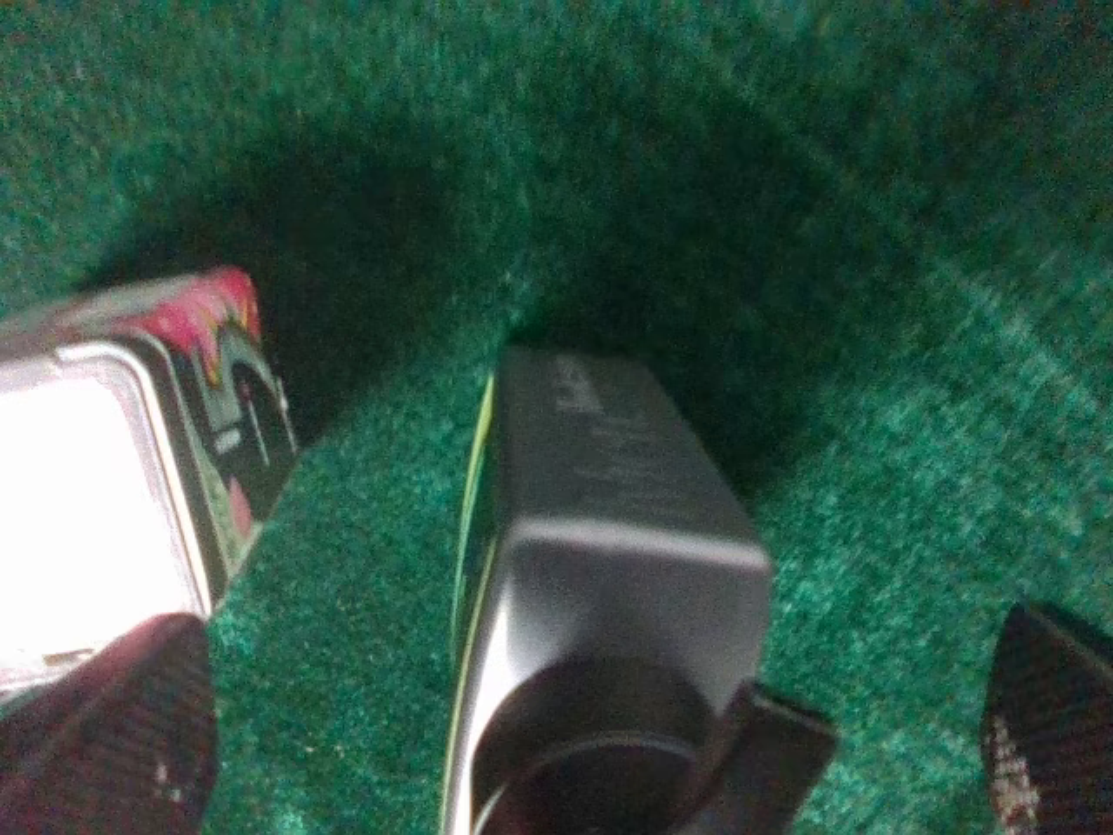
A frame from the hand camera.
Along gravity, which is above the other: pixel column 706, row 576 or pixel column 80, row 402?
Pixel column 706, row 576
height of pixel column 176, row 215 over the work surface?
0.0 cm
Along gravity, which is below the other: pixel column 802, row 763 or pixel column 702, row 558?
Pixel column 702, row 558
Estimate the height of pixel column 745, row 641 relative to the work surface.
10.1 cm
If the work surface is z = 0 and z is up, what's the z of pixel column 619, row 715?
11.4 cm
